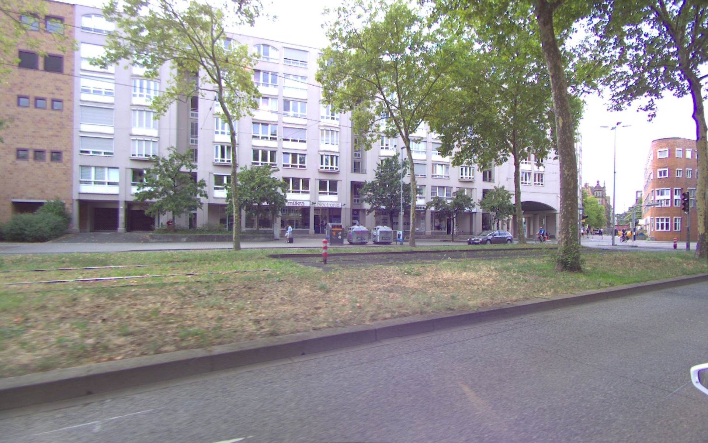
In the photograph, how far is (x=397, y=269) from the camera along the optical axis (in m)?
9.63

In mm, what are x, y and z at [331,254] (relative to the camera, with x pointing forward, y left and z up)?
(15934, 1099, -1275)

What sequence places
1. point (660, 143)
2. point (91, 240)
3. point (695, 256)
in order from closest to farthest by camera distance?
point (695, 256) < point (91, 240) < point (660, 143)

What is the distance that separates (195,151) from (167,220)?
709cm

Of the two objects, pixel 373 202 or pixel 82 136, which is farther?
pixel 373 202

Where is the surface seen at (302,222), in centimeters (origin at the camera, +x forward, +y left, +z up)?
(4573, 683, 17)

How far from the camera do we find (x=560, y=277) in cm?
864

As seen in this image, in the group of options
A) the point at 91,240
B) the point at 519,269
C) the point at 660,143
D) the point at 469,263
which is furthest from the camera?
the point at 660,143

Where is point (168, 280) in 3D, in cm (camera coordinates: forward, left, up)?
(803, 416, -120)

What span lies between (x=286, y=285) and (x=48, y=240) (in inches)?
1156

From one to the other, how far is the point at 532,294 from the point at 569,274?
2.82 m

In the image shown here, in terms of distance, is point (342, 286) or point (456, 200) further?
point (456, 200)

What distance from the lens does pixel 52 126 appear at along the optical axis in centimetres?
3216

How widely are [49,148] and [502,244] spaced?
38338 millimetres

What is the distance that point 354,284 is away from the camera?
750cm

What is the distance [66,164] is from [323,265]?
1315 inches

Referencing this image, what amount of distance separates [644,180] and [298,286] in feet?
299

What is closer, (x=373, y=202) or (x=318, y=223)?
(x=373, y=202)

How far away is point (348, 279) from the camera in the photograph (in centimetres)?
803

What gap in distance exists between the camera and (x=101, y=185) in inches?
1323

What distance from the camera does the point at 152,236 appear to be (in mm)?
29658

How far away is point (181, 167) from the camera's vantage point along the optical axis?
35888 millimetres

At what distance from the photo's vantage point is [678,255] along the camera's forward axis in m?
15.4
